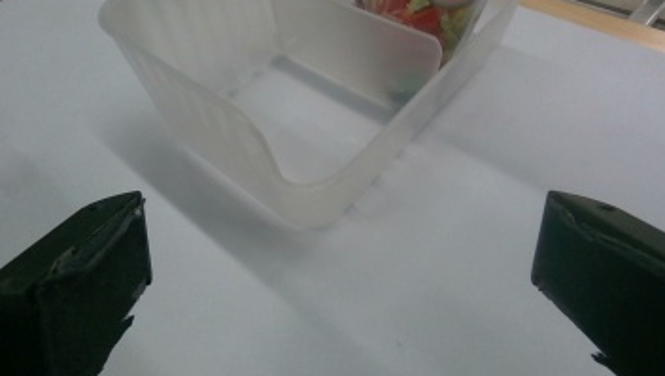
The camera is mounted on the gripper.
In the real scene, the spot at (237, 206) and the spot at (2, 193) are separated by 6.0 in, point to point.
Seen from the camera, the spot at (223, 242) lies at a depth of 8.7 in.
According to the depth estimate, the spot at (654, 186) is 9.3 in from the camera.
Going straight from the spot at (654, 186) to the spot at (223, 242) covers 9.4 in.
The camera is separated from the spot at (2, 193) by 9.5 in.
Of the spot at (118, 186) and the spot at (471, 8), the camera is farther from the spot at (118, 186).
